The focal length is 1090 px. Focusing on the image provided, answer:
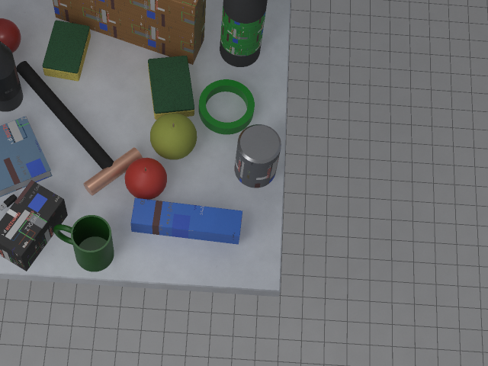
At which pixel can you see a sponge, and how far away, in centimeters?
[171,86], 196.4 centimeters

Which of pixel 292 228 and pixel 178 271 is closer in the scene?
pixel 178 271

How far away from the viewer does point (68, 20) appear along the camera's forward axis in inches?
80.11

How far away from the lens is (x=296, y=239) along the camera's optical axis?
109.89 inches

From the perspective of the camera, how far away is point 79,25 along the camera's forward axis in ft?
6.560

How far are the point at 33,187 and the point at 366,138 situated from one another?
1299 mm

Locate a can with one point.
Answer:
(257, 155)

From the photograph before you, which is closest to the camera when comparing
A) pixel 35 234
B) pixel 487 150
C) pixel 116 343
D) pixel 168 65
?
pixel 35 234

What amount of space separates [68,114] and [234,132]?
29.7 centimetres

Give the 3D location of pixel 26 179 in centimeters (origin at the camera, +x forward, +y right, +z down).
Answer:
(187.9, -37.5, -0.6)

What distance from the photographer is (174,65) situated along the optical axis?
1.982 m

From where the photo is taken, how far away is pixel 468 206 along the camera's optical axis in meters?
2.859

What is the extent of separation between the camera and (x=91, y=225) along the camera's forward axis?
1.818 meters

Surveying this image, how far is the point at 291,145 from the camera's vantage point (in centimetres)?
290.0

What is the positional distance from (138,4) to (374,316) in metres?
1.159

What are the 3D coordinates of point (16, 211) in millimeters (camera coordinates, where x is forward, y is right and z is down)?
(1803, -376, 47)

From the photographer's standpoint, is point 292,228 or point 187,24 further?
point 292,228

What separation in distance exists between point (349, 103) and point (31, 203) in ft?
4.400

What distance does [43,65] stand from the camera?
6.433ft
